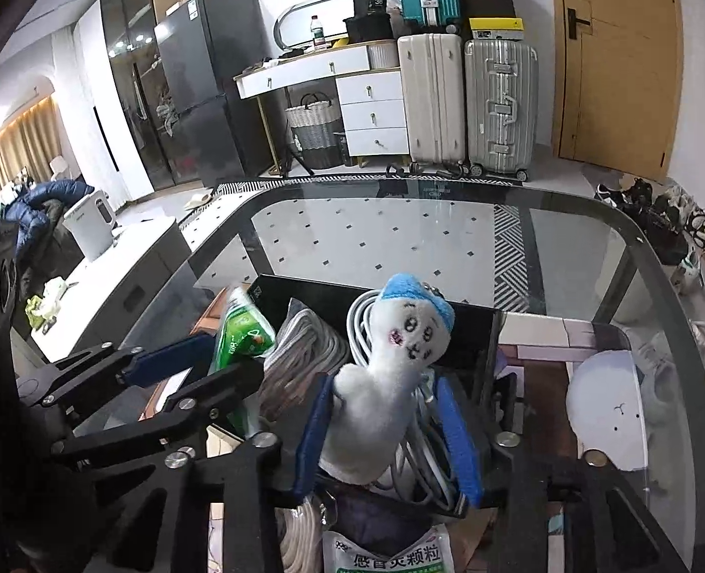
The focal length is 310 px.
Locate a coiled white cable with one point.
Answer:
[366, 320]

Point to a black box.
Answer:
[321,290]

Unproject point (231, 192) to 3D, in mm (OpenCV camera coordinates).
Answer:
(-826, -633, 1901)

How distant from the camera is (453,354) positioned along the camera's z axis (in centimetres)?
19.1

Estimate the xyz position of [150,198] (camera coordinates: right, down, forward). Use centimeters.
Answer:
(-204.9, -89.6, 251.2)

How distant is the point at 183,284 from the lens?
1.390ft

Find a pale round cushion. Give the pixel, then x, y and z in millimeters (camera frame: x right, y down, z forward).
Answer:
(607, 410), at (188, 91, 157)

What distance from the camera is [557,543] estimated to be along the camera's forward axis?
0.10m

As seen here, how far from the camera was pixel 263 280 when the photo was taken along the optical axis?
223 millimetres

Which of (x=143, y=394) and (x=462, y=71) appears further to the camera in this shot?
(x=462, y=71)

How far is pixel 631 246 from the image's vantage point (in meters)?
0.29

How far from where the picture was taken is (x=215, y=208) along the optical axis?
176.9 cm

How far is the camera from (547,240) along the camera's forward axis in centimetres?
34.6

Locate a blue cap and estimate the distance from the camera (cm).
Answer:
[402, 287], 12.6 cm

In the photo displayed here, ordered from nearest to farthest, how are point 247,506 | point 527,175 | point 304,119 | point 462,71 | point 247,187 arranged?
point 247,506 → point 462,71 → point 527,175 → point 304,119 → point 247,187

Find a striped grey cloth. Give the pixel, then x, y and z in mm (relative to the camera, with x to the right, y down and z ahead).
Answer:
[301, 345], at (-33, 38, 195)

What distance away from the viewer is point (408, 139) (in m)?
1.47

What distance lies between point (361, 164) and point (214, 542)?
181.0 cm

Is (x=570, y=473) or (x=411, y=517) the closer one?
(x=570, y=473)

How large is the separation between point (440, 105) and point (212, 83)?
4.466ft

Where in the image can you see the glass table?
(421, 235)

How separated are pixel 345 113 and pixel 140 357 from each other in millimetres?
1662

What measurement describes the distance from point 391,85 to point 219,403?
159.0cm
